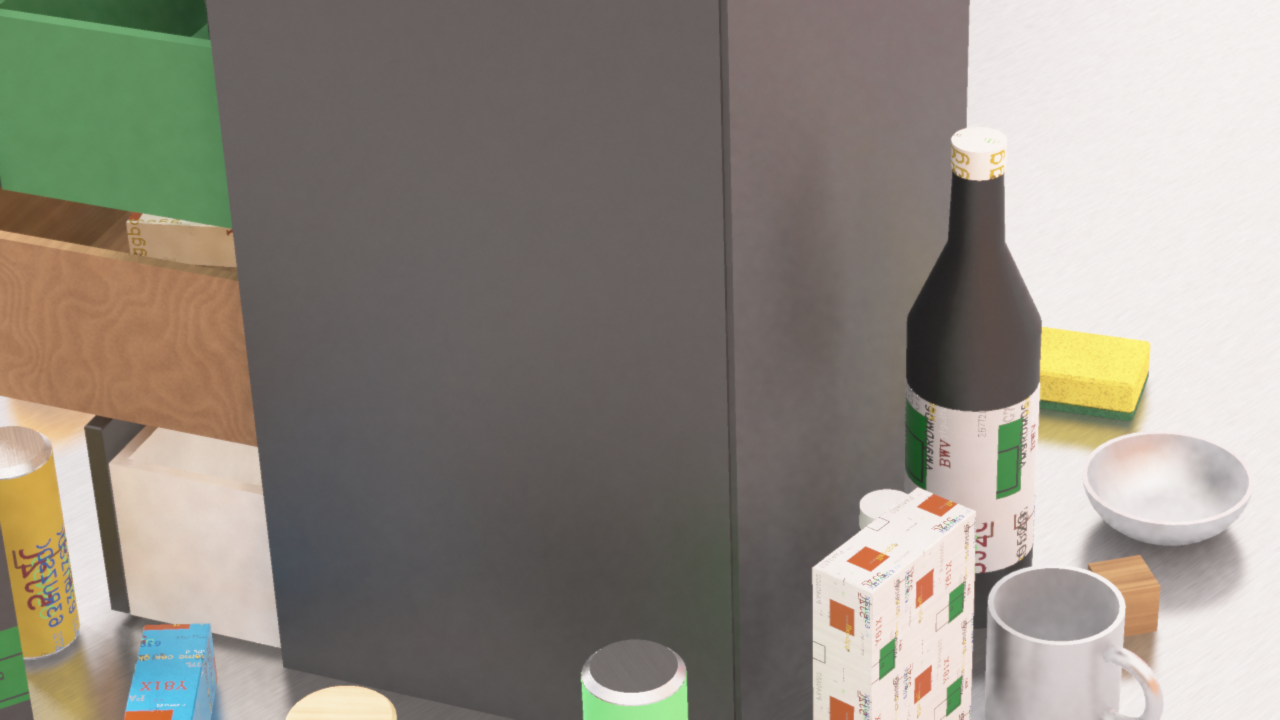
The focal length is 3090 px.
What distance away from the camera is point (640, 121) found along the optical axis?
1.510m

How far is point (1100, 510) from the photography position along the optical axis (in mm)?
1856

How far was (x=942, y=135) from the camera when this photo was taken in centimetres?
187.3

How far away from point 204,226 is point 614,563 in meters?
0.390

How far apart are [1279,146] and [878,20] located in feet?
2.282

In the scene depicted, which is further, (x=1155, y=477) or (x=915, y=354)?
(x=1155, y=477)

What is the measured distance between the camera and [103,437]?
176.7 cm

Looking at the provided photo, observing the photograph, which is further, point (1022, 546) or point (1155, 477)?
point (1155, 477)

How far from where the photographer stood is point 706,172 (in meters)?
1.511

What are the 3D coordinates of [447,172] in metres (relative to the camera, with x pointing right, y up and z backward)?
(-0.098, 0.095, -1.570)

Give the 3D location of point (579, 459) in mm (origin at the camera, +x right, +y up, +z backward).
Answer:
(-32, -53, -1631)

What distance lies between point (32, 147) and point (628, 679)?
0.445m

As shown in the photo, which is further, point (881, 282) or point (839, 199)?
point (881, 282)

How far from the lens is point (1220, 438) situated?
6.455ft

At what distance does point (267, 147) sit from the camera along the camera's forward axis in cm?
160.6

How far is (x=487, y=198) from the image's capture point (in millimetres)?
1568

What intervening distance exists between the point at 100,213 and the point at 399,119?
0.428 metres
